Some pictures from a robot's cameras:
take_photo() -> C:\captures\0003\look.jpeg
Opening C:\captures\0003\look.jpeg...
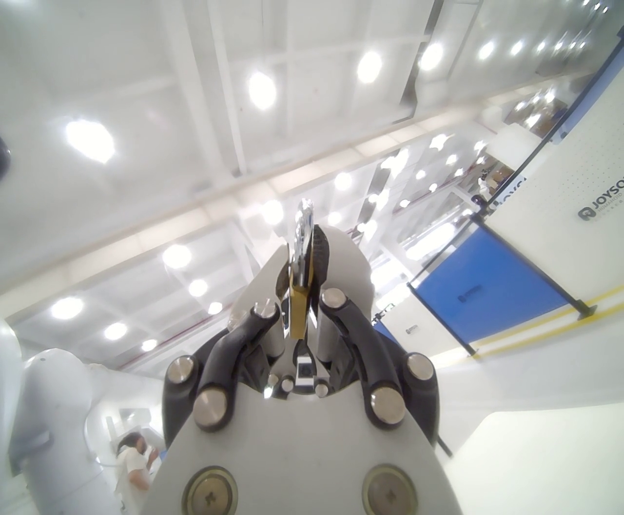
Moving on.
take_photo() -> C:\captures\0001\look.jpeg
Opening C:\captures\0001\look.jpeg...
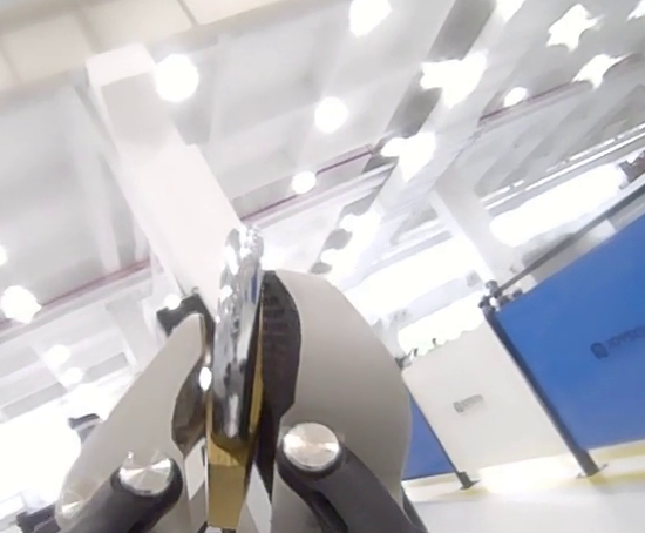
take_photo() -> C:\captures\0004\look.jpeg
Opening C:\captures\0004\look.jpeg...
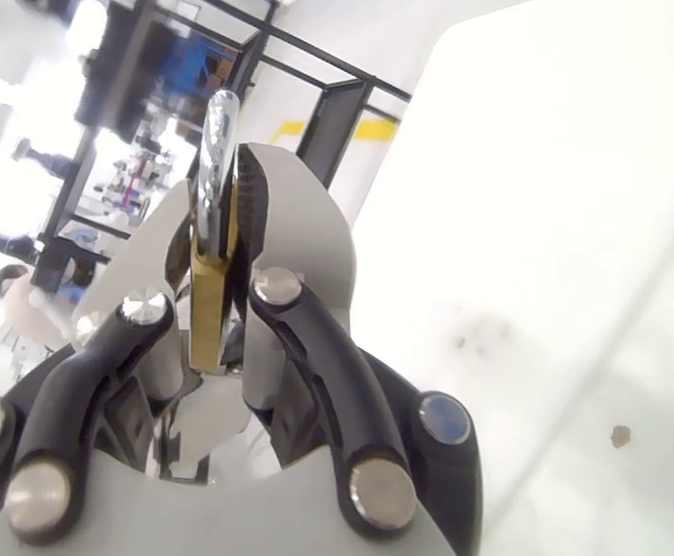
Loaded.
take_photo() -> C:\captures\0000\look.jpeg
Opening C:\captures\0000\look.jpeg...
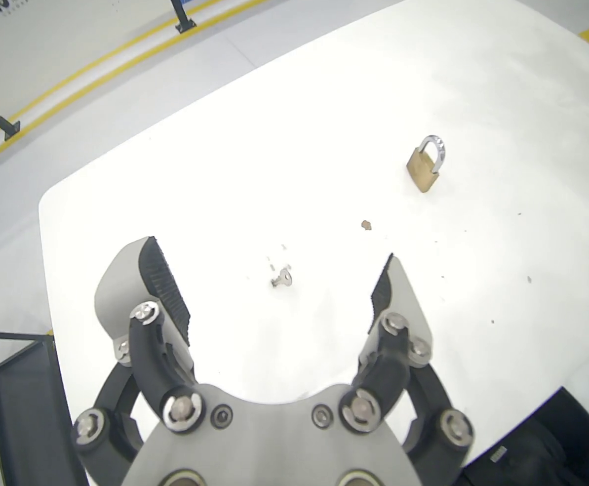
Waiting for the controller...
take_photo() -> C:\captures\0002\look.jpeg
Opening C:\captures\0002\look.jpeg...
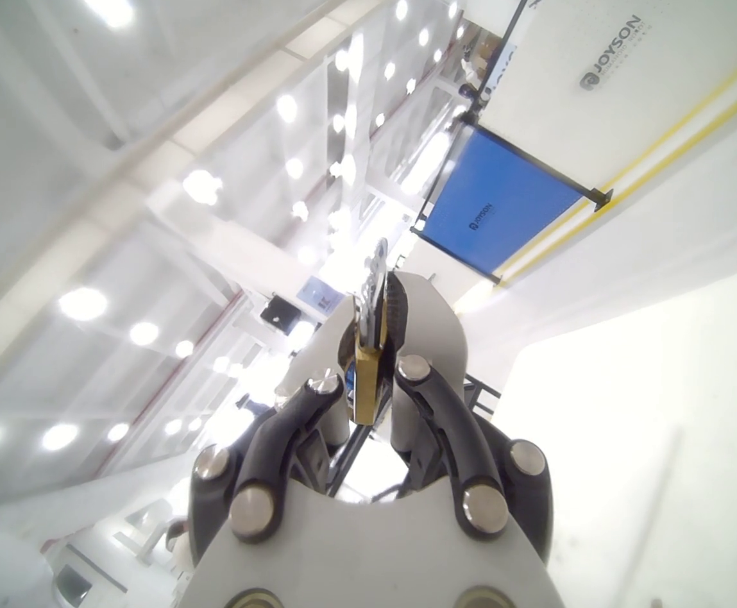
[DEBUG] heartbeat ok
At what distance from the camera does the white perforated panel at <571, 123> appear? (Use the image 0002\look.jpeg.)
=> 1.95m
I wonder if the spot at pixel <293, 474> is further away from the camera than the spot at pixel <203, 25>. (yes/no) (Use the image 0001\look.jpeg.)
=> no
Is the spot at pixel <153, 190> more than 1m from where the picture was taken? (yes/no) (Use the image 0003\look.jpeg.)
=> yes
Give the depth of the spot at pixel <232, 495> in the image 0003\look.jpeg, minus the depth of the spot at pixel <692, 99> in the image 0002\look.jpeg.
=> -1.39m
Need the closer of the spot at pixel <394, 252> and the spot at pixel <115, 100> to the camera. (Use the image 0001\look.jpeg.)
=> the spot at pixel <115, 100>
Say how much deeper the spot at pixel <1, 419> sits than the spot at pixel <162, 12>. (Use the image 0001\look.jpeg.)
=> 2.95m
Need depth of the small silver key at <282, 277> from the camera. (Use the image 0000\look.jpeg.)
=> 0.27m
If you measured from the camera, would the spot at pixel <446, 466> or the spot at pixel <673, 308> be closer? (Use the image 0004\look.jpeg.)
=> the spot at pixel <446, 466>
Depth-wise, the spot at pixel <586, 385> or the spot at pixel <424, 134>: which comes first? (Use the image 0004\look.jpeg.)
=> the spot at pixel <586, 385>
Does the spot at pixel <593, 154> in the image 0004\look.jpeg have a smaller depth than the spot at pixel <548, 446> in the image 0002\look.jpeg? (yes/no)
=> yes
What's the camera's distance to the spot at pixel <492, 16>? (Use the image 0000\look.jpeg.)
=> 0.42m
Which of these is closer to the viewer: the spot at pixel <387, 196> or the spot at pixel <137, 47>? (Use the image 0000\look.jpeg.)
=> the spot at pixel <387, 196>
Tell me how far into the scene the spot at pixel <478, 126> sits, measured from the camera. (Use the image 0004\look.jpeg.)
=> 0.52m
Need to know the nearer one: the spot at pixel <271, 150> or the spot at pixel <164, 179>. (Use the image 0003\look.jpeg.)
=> the spot at pixel <164, 179>
